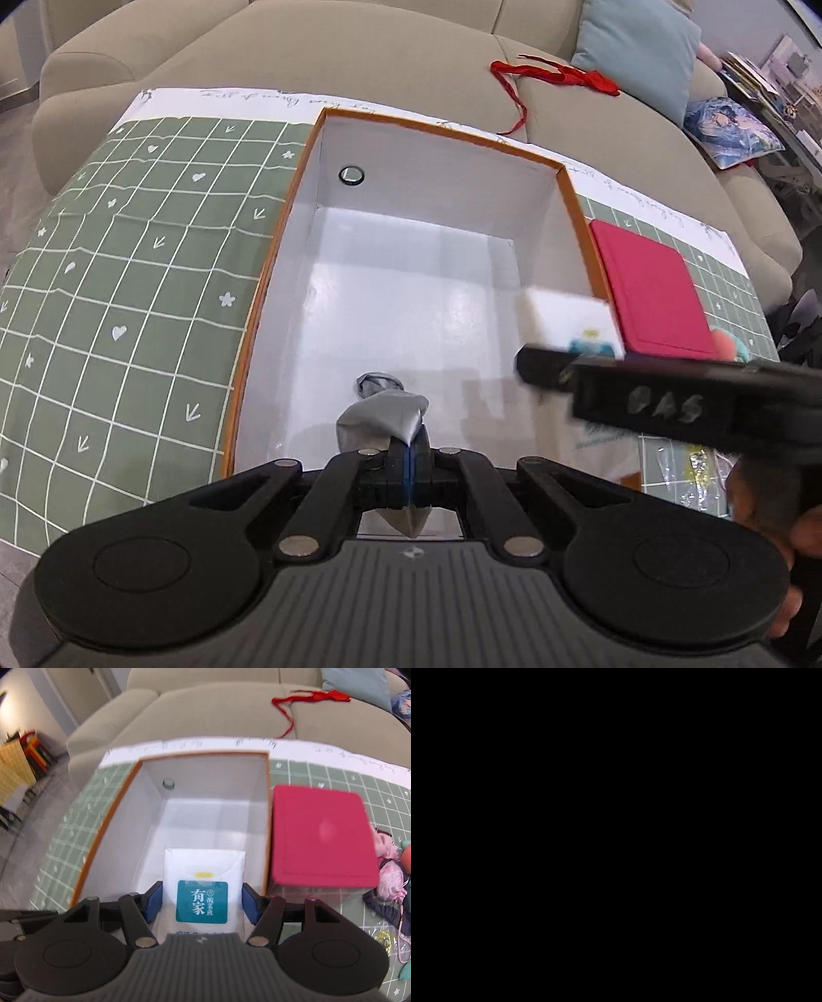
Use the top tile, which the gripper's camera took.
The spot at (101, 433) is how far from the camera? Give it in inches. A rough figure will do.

roughly 9 in

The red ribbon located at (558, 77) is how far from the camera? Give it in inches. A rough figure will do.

roughly 25 in

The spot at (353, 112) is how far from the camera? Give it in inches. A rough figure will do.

roughly 10 in

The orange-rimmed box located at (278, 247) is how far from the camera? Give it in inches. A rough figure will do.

roughly 8 in

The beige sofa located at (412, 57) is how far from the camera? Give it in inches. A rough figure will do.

roughly 23 in

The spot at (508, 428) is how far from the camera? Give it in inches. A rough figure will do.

roughly 12 in

